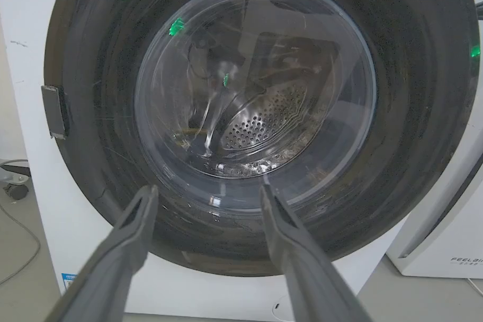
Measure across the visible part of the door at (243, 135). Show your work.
Physical span ≈ 47.7 cm
Edge pixels: (57, 135), (462, 135)
Apparent span = 462 − 57 = 405 px
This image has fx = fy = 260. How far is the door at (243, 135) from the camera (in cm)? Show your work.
Distance = focal length × physical span ÷ apparent span = 260 × 47.7 ÷ 405 = 30.6 cm
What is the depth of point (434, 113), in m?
0.286
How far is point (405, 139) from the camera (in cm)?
31.1
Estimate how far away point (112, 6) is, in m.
0.257
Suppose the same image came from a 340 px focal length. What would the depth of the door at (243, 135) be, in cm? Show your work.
Distance = focal length × physical span ÷ apparent span = 340 × 47.7 ÷ 405 = 40.0 cm
